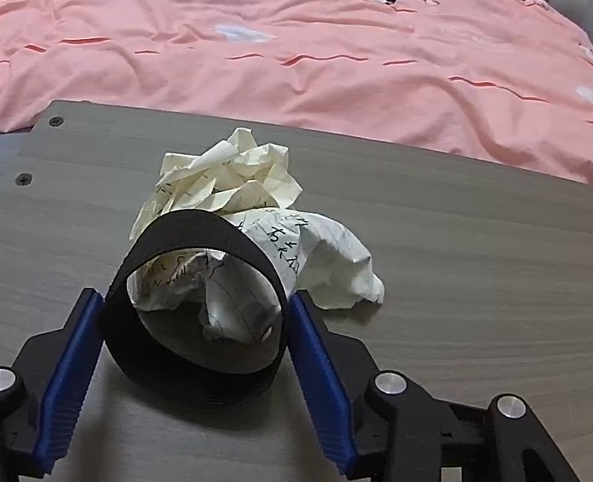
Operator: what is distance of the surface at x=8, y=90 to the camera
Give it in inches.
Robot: 13 in.
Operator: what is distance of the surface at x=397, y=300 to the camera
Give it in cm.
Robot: 17 cm.
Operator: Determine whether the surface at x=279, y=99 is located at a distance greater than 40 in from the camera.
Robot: Nope.
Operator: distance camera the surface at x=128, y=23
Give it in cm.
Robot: 42 cm.
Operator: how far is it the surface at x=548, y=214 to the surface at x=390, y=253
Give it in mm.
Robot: 120 mm.
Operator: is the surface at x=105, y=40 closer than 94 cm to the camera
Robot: Yep.
